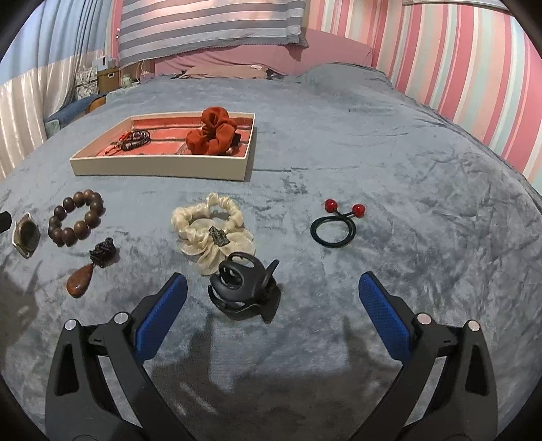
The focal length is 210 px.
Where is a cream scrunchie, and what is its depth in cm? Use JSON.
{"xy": [212, 231], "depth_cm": 19.4}
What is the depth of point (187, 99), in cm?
66.0
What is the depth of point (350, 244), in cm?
21.1
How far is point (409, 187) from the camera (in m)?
0.305
